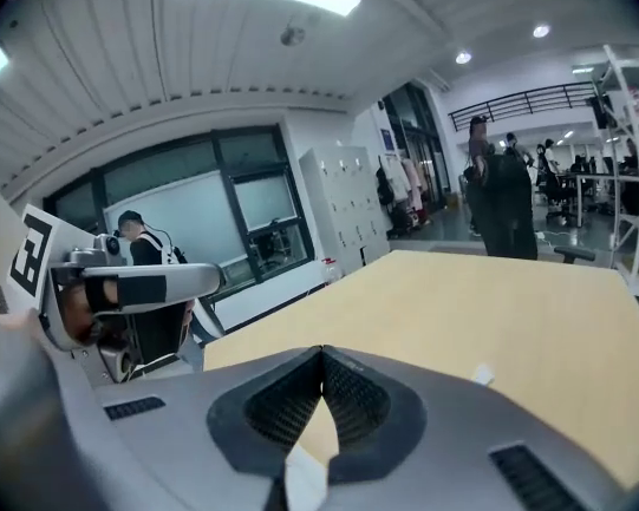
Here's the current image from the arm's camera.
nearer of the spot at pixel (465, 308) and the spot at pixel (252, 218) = The spot at pixel (465, 308).
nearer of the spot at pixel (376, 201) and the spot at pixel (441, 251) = The spot at pixel (441, 251).
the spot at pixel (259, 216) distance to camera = 241 centimeters.
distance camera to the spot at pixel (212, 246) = 212 centimeters.
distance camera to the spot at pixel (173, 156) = 178 centimeters.
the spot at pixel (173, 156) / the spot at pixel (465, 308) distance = 302 centimeters.
